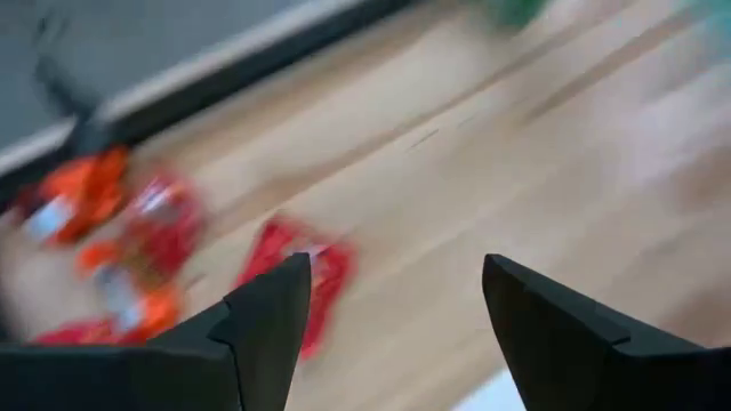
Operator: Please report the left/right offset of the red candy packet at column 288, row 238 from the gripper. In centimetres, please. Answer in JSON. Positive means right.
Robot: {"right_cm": -6.8}
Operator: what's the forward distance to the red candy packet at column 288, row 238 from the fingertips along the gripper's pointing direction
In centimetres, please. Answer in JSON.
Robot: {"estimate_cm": 14.7}
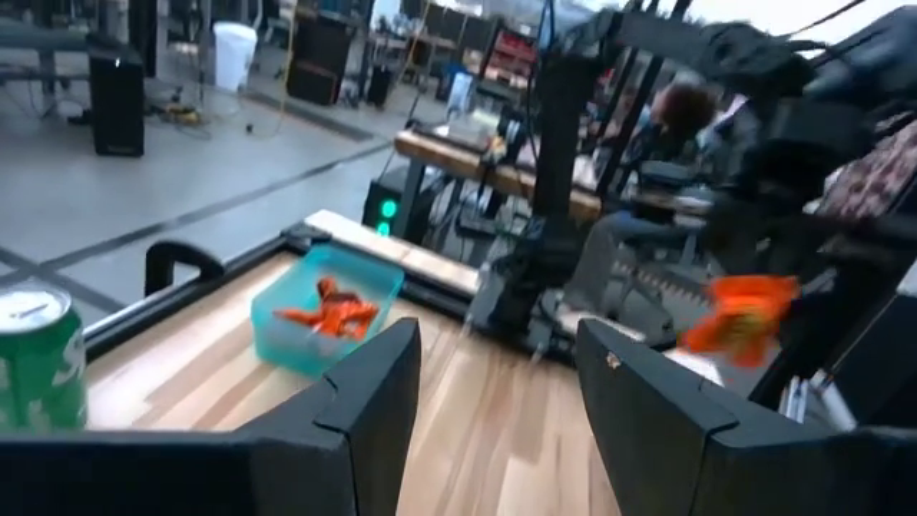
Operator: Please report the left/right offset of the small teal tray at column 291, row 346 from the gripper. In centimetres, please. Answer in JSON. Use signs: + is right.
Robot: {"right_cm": -19.2}
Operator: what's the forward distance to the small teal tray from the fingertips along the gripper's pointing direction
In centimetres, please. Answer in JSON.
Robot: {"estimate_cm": 33.5}
